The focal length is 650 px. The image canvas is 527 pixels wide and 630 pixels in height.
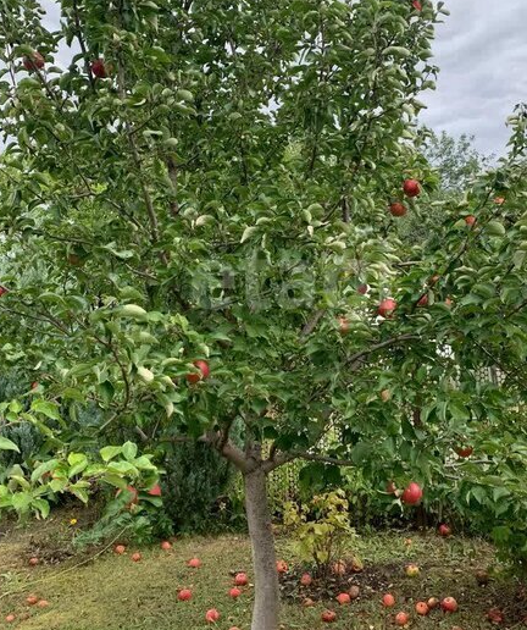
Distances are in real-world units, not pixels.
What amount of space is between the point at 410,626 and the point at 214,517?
241cm

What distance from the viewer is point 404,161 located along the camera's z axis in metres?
2.66

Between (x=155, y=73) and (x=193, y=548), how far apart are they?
11.8 feet

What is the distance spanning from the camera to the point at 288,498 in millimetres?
5419

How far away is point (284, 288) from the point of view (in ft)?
6.65

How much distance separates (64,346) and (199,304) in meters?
0.62

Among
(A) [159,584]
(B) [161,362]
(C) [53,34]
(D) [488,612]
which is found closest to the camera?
(B) [161,362]

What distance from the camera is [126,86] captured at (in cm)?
240

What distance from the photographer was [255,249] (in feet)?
6.14

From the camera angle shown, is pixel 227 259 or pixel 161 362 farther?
pixel 227 259

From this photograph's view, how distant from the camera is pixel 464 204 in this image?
77.7 inches

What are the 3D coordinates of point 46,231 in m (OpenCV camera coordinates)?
(-0.76, -0.29, 2.32)

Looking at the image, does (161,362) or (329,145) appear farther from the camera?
(329,145)

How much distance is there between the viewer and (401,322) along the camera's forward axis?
81.6 inches

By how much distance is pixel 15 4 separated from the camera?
2316mm

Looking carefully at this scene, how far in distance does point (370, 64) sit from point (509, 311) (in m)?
1.03

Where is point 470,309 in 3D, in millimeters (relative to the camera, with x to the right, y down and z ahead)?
(603, -16, 1869)

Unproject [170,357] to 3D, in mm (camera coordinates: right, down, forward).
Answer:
(-248, 113, 1746)

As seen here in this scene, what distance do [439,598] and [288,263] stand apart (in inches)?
100

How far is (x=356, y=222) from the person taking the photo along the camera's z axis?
282cm

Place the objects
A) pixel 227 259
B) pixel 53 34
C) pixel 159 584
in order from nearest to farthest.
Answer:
1. pixel 227 259
2. pixel 53 34
3. pixel 159 584

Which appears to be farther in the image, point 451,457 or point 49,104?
point 451,457

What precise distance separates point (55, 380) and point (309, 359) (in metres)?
0.87
